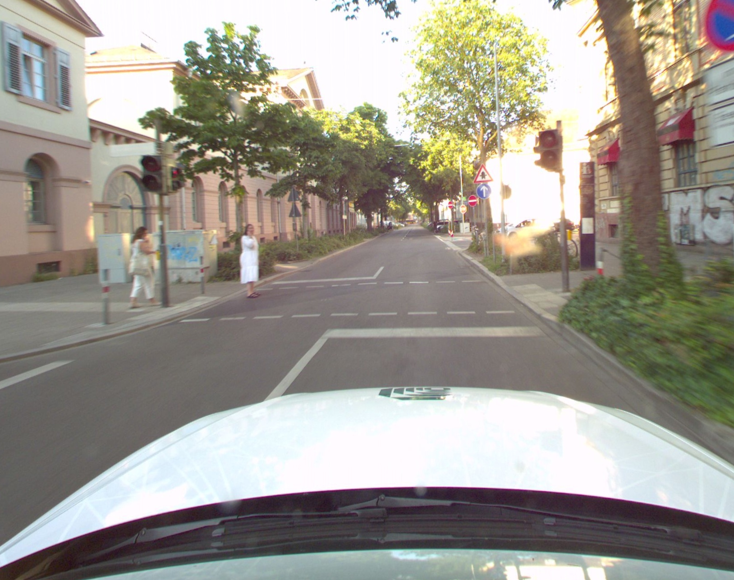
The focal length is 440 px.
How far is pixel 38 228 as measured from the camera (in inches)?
575

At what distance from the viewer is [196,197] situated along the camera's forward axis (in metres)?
24.1

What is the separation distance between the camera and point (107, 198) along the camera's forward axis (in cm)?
1789

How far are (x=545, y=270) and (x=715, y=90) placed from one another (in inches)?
339

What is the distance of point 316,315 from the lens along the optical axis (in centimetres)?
786

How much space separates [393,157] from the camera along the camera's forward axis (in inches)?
1870

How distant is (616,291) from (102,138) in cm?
1876

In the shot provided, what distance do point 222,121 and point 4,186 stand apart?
6.16m

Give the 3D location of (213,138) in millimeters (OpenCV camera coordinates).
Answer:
(-4824, -4797, 13963)

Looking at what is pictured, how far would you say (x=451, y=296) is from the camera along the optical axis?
907cm

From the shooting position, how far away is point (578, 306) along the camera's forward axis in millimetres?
5765

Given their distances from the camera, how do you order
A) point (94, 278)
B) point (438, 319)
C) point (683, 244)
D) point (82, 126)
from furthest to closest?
point (82, 126) → point (94, 278) → point (683, 244) → point (438, 319)

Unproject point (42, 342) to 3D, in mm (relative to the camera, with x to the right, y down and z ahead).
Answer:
(-4567, 673, 6916)

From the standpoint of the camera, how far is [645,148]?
447 cm

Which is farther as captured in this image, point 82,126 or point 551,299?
point 82,126

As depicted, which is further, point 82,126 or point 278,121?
point 82,126

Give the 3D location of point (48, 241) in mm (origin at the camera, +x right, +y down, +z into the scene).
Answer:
(-10077, -1635, 15018)

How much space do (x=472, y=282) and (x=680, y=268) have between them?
5.77 meters

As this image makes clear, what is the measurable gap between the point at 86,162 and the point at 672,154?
20.0 meters

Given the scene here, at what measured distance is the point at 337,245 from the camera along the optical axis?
94.9 feet

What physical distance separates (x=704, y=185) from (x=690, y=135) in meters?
1.54

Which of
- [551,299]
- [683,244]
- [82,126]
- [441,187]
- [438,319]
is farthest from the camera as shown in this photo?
[441,187]
